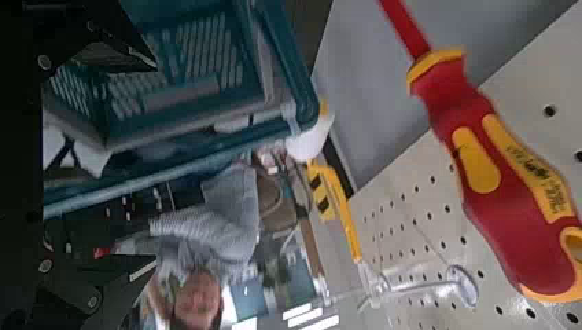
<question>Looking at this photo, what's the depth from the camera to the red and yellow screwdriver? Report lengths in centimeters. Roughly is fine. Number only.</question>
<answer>10</answer>
